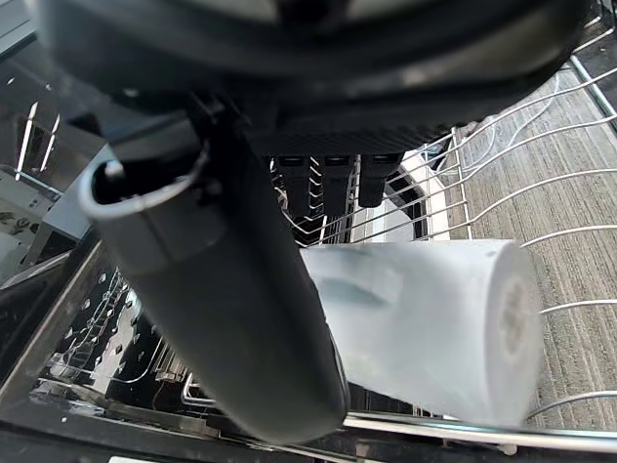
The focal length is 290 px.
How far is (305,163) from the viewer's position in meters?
0.121

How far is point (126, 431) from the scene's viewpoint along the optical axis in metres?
0.199

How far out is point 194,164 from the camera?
0.052 m

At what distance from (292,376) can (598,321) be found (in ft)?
2.080

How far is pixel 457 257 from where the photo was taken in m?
0.100

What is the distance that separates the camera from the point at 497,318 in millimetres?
97

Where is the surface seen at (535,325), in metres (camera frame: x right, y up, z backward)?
(0.089, -0.037, -0.115)

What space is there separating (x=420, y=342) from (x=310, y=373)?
4.6cm

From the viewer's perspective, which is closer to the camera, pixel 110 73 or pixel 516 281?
pixel 110 73

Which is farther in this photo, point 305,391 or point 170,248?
point 305,391

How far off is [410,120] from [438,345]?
0.073 m

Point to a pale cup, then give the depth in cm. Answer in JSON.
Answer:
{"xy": [428, 323], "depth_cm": 10.0}

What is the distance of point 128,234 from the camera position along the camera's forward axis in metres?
0.050

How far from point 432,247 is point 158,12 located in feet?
0.321

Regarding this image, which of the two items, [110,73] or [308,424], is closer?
[110,73]

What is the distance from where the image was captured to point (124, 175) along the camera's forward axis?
5.2 cm

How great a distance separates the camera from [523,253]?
0.109 m

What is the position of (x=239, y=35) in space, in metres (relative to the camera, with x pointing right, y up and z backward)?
(-0.010, 0.029, -0.044)
